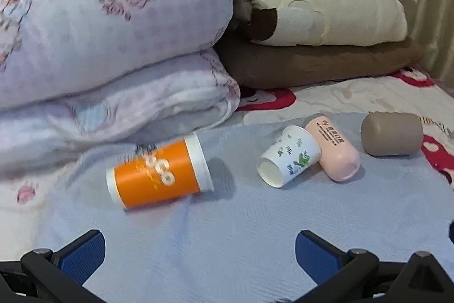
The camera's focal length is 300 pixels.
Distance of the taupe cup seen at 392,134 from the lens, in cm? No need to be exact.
42 centimetres

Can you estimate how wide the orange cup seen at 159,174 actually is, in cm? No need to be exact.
7 centimetres

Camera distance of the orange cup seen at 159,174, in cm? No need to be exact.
38 centimetres

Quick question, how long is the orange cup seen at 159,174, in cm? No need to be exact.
14 centimetres

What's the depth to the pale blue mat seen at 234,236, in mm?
374 millimetres

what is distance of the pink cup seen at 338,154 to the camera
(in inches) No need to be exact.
16 inches

